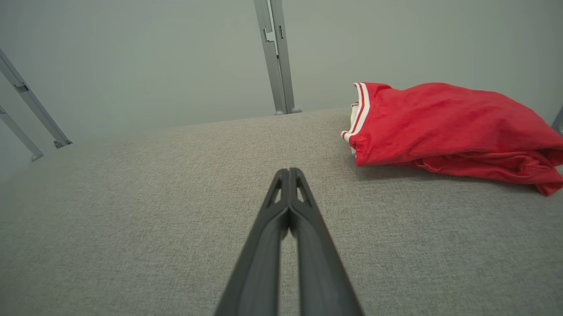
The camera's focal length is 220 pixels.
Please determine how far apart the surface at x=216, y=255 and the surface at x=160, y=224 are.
8.6 centimetres.
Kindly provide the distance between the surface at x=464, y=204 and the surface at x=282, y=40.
61.9 centimetres.
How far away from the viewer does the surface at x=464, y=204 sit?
19.9 centimetres.
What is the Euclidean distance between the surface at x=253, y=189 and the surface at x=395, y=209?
15.1 centimetres.
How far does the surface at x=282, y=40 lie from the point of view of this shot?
64.6 centimetres.
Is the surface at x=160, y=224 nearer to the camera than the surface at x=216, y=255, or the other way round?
The surface at x=216, y=255.
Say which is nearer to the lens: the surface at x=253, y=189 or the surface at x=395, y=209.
The surface at x=395, y=209.
